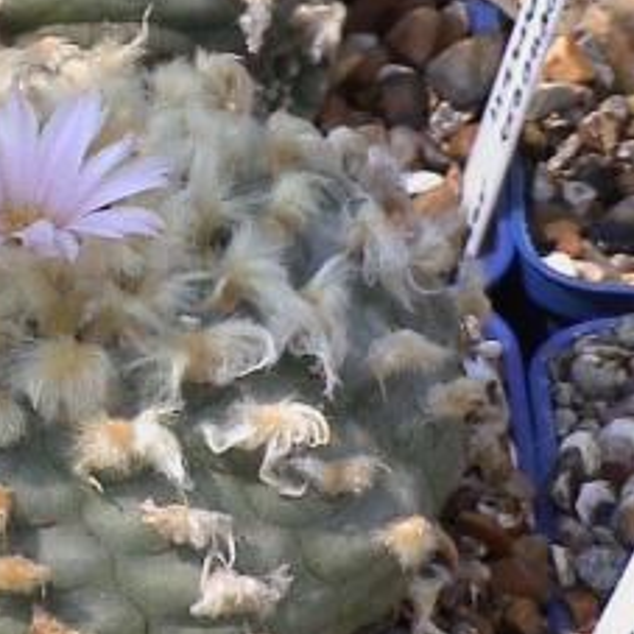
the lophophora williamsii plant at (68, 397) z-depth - 30.0 centimeters
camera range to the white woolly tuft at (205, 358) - 30.4 centimeters
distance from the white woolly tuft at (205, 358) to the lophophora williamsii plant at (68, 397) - 1.3 centimeters
